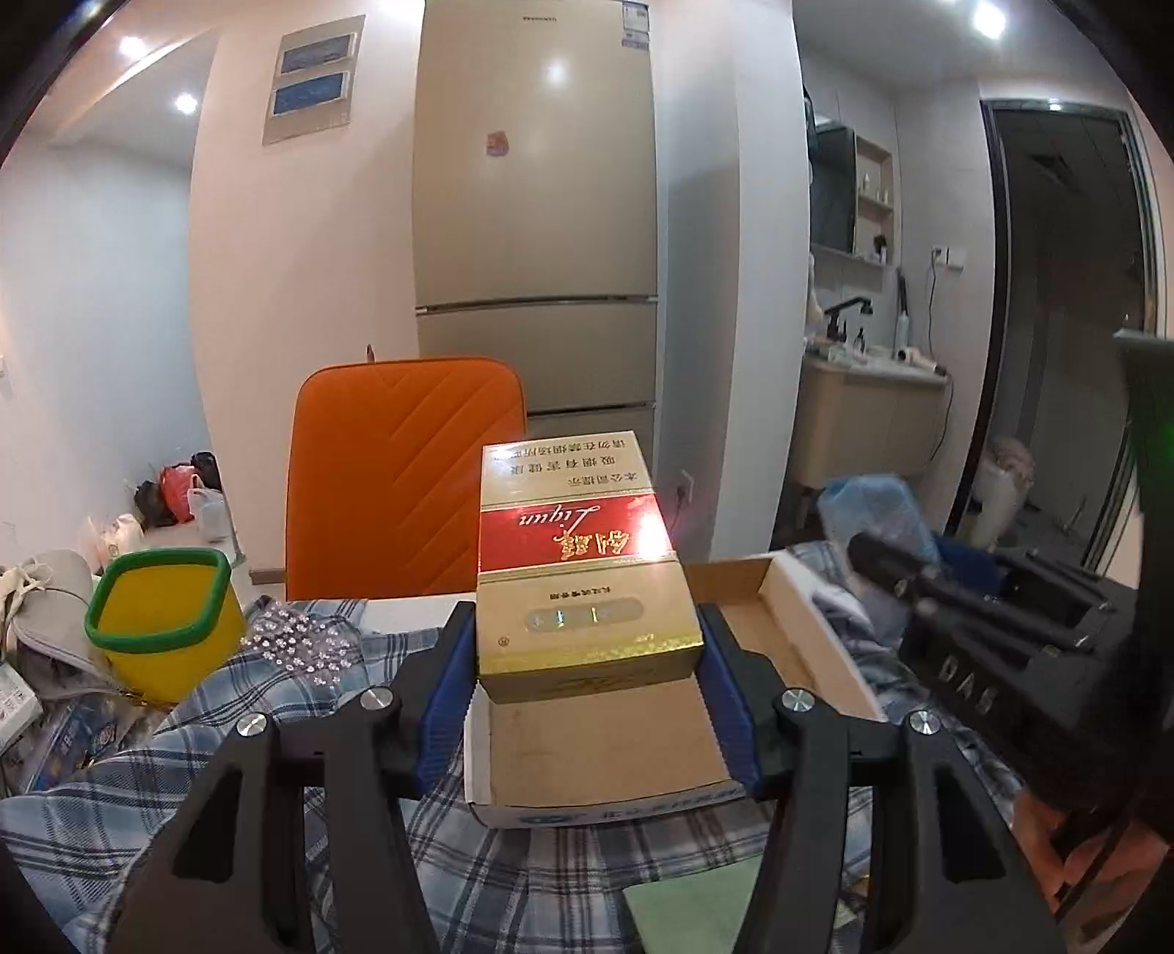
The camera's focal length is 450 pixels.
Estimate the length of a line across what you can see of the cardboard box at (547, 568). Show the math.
Actual size ≈ 5.4 cm
Opposite edges: (478, 576), (675, 555)
Apparent size = √((675 - 478)² + (576 - 555)²) = 198 px
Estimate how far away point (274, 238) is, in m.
1.015
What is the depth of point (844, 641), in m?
0.305
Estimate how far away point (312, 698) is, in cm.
24.2
